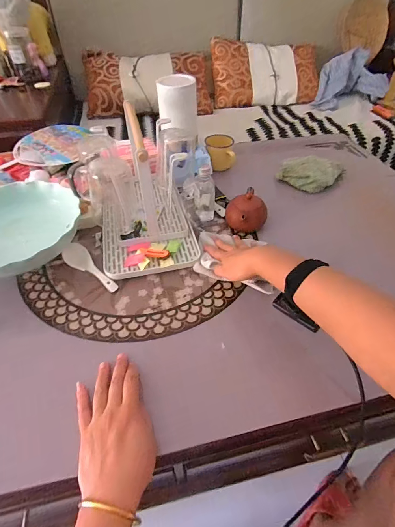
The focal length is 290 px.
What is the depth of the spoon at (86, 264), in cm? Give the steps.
Opposite edges: (63, 250), (118, 287)
Physical size across the view ~ 11.9 cm
Size in pixels = sqrt((118 - 63)**2 + (287 - 250)**2) = 66 px
Depth = focal length * physical size / size in pixels = 290 * 11.9 / 66 = 52.3 cm
